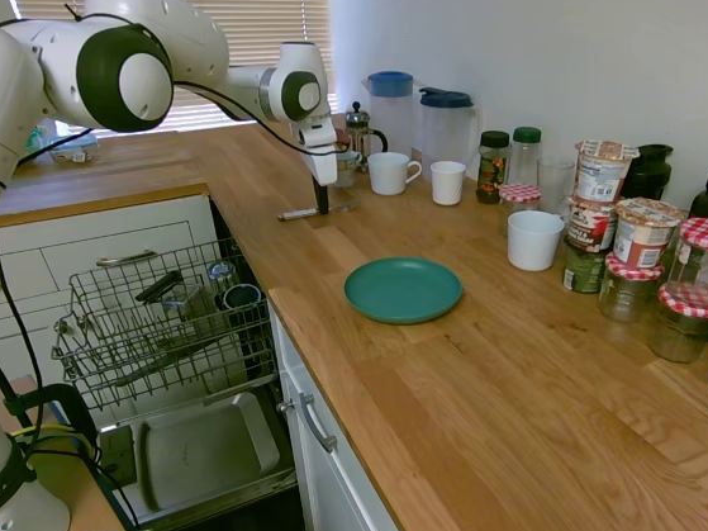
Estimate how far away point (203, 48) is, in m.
0.65
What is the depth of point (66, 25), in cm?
51.4
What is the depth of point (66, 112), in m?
0.53
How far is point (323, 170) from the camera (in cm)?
97.5
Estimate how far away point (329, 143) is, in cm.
96.7
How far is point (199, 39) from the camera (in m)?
0.64
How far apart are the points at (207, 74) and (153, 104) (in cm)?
16.8
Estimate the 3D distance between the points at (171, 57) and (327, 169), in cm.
38.9
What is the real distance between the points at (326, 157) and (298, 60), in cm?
17.8
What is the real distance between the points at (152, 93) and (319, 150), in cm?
45.2
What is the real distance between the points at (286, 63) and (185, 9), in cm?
27.2
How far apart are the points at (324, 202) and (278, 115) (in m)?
0.24
